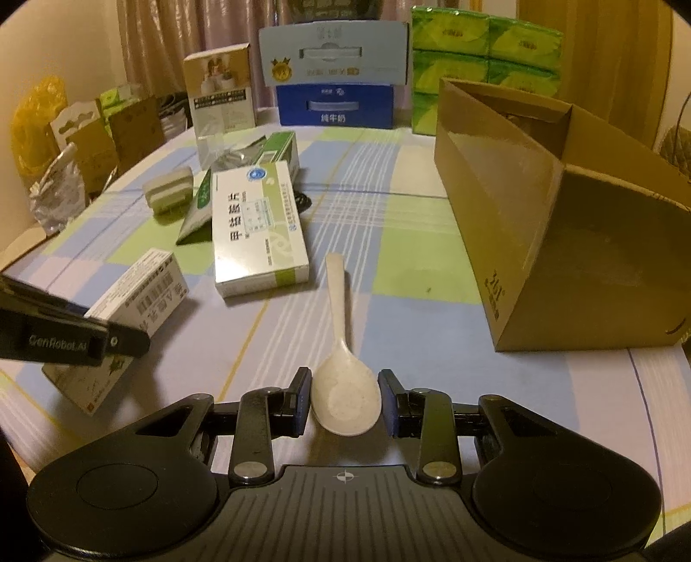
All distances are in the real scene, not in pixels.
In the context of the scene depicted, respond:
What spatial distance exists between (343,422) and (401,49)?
56.3 centimetres

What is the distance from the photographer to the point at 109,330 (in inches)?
5.72

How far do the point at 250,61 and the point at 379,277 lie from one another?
0.54 meters

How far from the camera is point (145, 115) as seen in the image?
1029mm

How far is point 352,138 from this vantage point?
0.50 metres

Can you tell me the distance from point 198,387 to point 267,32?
1.956ft

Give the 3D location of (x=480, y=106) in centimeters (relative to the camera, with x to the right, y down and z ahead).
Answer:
(10.3, -14.6, 19.8)

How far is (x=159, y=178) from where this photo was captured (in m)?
0.31

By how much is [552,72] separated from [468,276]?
0.45 meters

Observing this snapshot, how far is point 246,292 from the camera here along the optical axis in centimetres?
23.8

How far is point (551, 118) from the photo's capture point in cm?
33.5

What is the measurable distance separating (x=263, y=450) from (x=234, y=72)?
0.66 metres

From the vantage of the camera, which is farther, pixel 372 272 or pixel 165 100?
pixel 165 100

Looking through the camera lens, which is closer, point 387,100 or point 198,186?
point 198,186

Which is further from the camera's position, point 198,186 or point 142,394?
point 198,186

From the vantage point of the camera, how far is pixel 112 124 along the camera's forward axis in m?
0.83

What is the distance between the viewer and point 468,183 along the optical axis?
0.843 feet

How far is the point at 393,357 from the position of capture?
198 mm

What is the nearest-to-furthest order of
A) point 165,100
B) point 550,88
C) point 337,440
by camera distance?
point 337,440 → point 550,88 → point 165,100

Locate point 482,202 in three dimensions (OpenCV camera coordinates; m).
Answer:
(0.104, -0.073, 0.222)

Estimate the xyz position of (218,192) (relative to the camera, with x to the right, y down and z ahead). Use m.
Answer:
(-0.109, -0.093, 0.256)

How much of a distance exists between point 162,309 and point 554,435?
0.23m

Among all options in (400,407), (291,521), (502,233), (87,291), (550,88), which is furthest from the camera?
(550,88)
